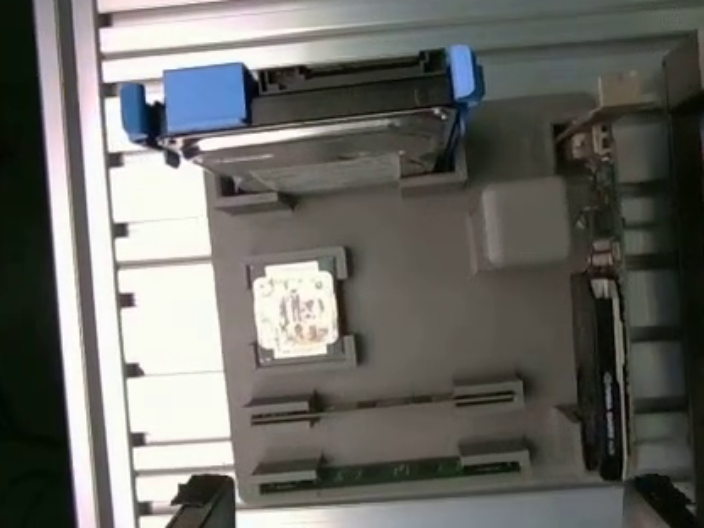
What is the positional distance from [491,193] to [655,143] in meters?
0.19

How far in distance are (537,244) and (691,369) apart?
0.18 metres

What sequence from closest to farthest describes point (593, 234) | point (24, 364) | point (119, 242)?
point (593, 234) < point (119, 242) < point (24, 364)

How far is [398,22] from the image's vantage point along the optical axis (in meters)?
0.37

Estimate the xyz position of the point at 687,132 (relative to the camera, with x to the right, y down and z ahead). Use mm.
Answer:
(175, -68, 338)

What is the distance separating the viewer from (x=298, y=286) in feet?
1.14

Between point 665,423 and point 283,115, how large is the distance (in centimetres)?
27.5

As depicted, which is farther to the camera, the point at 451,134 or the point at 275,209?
the point at 275,209

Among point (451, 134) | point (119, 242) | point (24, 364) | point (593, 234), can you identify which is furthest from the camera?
point (24, 364)

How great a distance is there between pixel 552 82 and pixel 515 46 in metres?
0.03

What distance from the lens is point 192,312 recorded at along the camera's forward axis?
14.89 inches

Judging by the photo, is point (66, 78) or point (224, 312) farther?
point (66, 78)

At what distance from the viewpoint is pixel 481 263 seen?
0.33m

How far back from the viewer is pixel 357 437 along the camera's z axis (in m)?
0.36

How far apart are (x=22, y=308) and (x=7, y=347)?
0.08 m

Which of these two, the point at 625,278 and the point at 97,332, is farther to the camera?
the point at 97,332

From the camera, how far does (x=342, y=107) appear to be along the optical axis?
0.703ft

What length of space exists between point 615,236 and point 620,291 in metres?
0.02

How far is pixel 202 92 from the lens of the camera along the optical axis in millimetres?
213

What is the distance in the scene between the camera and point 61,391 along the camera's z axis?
1.25 m

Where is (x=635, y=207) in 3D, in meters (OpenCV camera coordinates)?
(0.156, -0.031, 0.358)

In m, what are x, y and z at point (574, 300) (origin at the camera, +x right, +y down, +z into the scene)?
(0.106, 0.017, 0.311)

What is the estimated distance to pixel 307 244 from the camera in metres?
0.36
